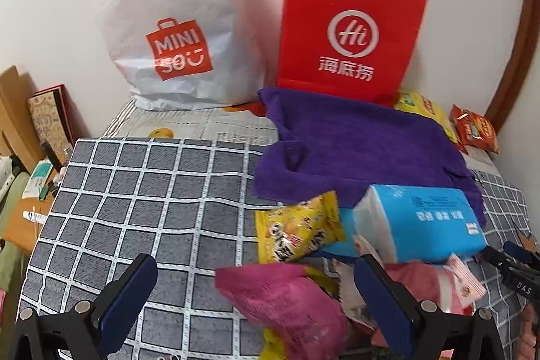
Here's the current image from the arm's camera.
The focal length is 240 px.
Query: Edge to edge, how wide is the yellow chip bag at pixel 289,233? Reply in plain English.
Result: The physical width of the yellow chip bag at pixel 289,233 comes out to 1.8 inches.
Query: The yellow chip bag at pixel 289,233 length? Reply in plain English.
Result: At full length, the yellow chip bag at pixel 289,233 measures close to 3.1 inches.
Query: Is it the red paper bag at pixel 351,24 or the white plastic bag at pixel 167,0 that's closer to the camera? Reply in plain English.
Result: Comparing how far the red paper bag at pixel 351,24 and the white plastic bag at pixel 167,0 are from the camera, the nearer is the white plastic bag.
